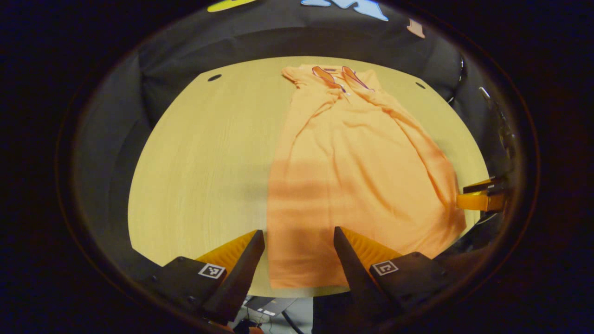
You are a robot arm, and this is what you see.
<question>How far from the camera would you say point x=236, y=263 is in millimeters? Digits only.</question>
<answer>76</answer>
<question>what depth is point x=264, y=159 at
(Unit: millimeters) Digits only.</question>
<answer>207</answer>
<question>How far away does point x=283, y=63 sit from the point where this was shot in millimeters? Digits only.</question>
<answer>415</answer>
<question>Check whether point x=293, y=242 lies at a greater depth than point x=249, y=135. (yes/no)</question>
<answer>No</answer>
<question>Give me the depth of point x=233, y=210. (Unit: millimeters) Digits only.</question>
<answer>171</answer>
